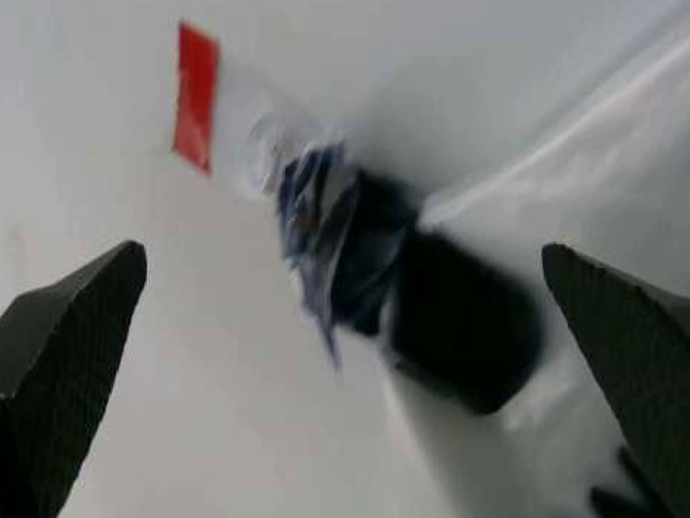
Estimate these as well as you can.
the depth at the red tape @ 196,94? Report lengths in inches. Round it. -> about 9 inches
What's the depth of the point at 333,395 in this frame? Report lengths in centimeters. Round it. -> about 24 centimeters
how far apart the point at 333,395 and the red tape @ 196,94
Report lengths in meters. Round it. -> about 0.13 meters
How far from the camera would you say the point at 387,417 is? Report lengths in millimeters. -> about 226 millimeters
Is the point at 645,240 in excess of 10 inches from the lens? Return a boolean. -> false
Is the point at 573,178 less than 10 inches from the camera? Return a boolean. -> true
